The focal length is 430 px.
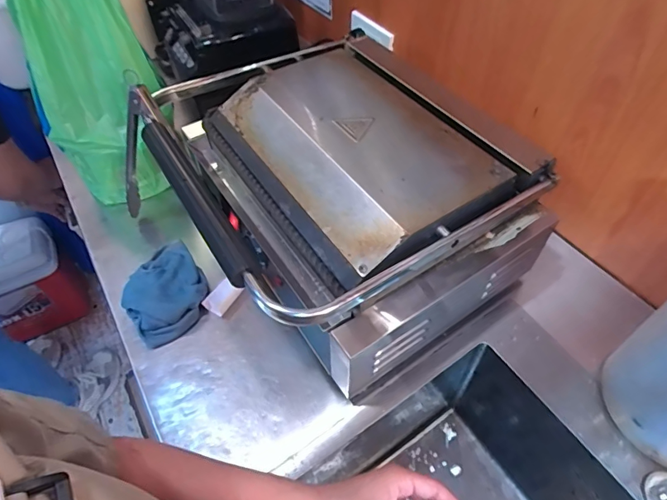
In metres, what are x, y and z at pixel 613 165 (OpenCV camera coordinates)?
(0.350, -0.106, 0.527)

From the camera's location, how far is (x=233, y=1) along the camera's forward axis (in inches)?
28.18

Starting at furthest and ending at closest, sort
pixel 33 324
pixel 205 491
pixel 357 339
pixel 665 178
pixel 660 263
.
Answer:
pixel 33 324 → pixel 660 263 → pixel 665 178 → pixel 357 339 → pixel 205 491

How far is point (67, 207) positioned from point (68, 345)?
50.5 cm

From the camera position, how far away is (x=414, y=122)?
1.691ft

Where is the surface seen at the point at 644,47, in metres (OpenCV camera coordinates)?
(0.329, -0.214, 0.439)

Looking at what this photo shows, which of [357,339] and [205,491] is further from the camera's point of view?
[357,339]

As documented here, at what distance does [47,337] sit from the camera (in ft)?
4.765

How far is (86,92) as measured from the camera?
0.579 meters

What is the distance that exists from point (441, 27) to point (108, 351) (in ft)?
4.367

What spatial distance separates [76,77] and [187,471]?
504 mm

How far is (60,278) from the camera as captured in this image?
1.360 meters

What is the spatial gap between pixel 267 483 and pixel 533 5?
0.604 m

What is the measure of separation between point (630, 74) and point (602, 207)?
6.94 inches

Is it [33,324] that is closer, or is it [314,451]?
[314,451]

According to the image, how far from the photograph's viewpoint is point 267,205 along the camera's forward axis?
50.0cm

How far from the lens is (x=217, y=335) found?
56.0 cm

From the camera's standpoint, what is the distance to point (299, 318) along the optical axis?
1.194 ft

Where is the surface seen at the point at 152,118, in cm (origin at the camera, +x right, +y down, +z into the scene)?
(-22.2, -16.2, 52.9)

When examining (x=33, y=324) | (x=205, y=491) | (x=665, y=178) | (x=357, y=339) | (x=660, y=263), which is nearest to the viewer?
(x=205, y=491)

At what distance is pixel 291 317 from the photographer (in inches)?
14.34

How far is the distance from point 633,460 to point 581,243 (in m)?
0.291

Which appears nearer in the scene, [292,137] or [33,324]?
[292,137]
